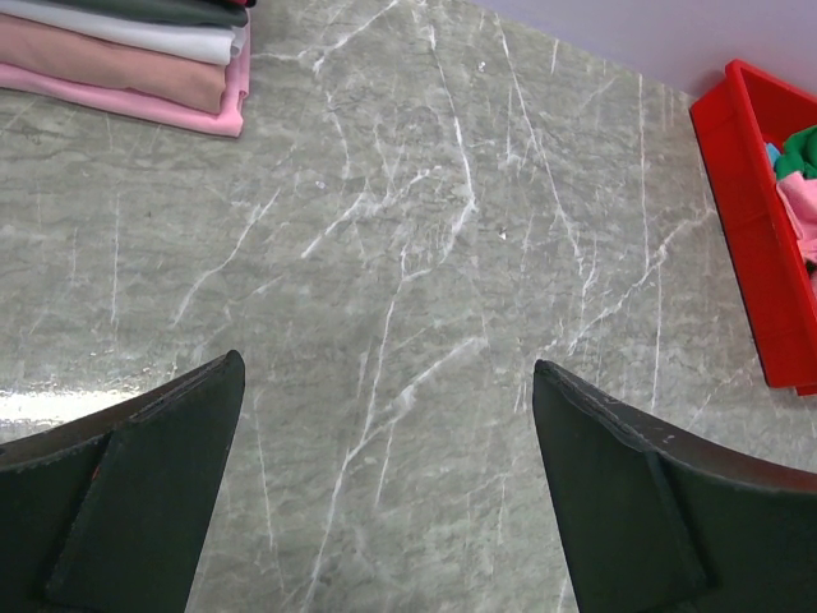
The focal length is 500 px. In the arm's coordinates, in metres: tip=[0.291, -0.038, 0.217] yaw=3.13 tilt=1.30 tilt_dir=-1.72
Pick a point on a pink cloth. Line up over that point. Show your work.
Pink cloth: pixel (115, 101)
Going straight down, the gripper lands at: (258, 443)
Error right in the picture ≈ -0.123 m
Error up in the picture ≈ 0.211 m
Picture right, in the arm's axes = (cos(yaw), sin(yaw)) = (cos(3.13), sin(3.13)) = (-1.000, 0.012)
Picture up, in the arm's axes = (-sin(yaw), cos(yaw)) = (-0.012, -1.000)
Move = error right × picture right + error up × picture up = -0.123 × (-1.000, 0.012) + 0.211 × (-0.012, -1.000) = (0.120, -0.212) m
Target = tip + move = (0.291, -0.038) + (0.120, -0.212) = (0.411, -0.250) m
Length of the move = √(0.120² + (-0.212)²) = 0.244 m
Lined up before moving (within 0.02 m)? 0.244 ≥ 0.02, so no
